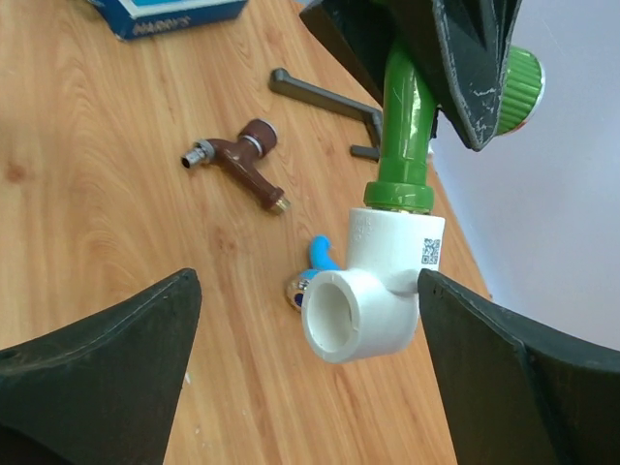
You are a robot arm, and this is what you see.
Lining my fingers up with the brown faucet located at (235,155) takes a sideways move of seven centimetres left.
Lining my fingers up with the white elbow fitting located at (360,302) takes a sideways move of two centimetres right.
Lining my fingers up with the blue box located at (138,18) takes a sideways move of seventeen centimetres left.
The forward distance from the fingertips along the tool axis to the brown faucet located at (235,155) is twenty-four centimetres.
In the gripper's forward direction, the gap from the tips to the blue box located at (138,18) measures thirty-three centimetres.
